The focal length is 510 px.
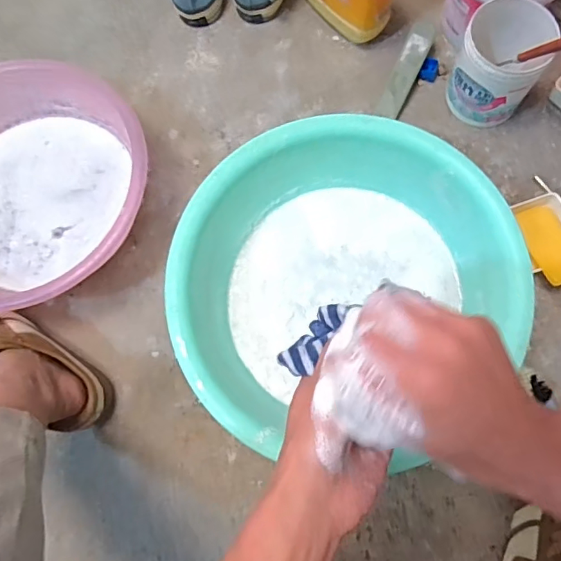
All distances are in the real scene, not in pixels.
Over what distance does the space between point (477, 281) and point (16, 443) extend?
1.581 feet

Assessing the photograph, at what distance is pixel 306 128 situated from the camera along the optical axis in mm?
562

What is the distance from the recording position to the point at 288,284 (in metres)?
0.62

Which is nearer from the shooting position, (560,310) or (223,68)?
(560,310)

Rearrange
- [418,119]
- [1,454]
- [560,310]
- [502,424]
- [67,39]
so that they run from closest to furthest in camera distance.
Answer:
[502,424]
[1,454]
[560,310]
[418,119]
[67,39]

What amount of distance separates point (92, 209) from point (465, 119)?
1.724ft

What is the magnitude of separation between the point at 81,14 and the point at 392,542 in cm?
86.0

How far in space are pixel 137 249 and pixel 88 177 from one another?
117mm

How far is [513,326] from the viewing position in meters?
0.51

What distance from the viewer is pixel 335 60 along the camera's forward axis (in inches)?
28.81

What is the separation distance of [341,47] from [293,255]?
348 mm

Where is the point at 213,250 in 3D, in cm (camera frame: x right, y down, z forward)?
(-7.5, -3.5, 58.4)

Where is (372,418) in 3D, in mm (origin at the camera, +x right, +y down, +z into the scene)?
(48, 71, 263)

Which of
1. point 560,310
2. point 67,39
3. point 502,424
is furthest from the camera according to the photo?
point 67,39

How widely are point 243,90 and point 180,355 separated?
415 millimetres

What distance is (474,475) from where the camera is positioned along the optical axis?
0.835 ft

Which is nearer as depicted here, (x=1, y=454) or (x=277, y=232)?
(x=1, y=454)

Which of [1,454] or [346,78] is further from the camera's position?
[346,78]

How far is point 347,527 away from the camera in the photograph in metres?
0.28

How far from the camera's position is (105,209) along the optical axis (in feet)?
2.21

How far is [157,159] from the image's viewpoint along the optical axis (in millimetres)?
705

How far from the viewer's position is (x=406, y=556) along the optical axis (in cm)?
57.3

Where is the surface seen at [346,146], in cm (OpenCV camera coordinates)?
(7.9, -15.8, 58.5)
